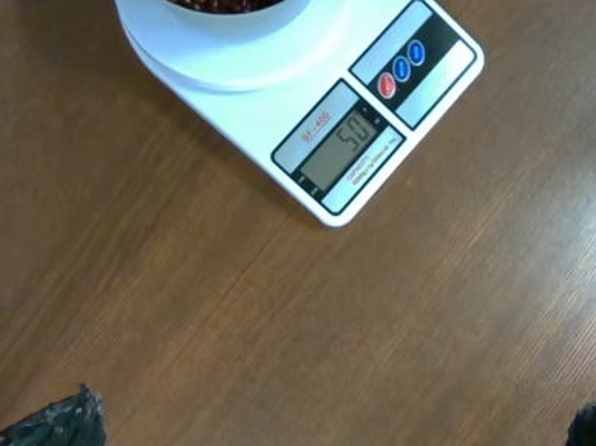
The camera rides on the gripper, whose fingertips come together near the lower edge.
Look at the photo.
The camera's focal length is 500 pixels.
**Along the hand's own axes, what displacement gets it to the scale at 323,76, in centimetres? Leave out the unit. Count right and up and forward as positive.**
[-1.2, 3.4, 25.3]

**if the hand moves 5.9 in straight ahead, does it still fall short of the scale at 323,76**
yep

